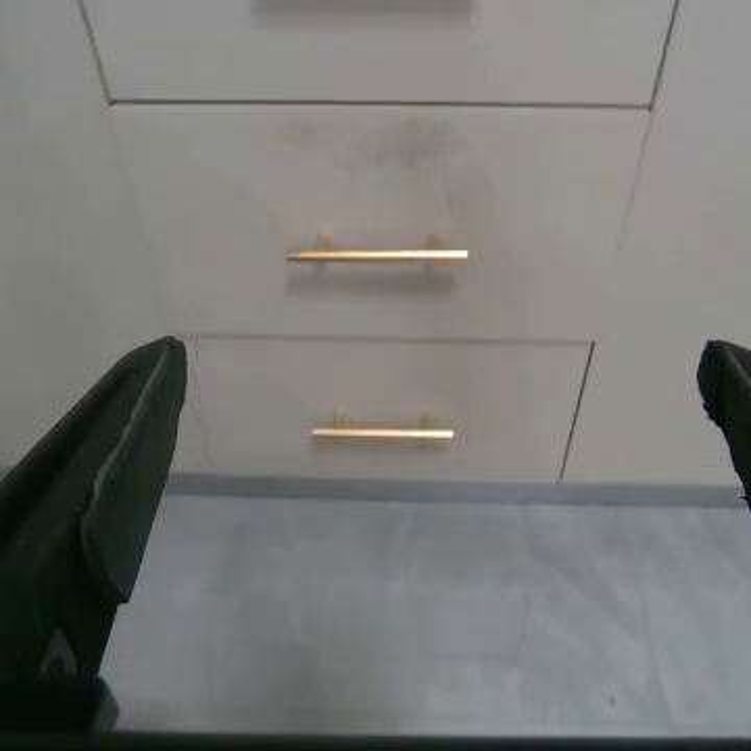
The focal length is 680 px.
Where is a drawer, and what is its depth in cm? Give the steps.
Location: (188, 51)
Edges: (99, 53), (662, 53)
Apparent span = 662 - 99 = 563 px
Physical span ~ 38.0 cm
Depth = focal length * physical span / apparent span = 680 * 38.0 / 563 = 45.9 cm
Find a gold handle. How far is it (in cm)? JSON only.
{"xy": [324, 253], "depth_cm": 53.9}
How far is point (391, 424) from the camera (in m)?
0.702
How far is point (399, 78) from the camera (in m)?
0.463
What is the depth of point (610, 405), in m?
0.677
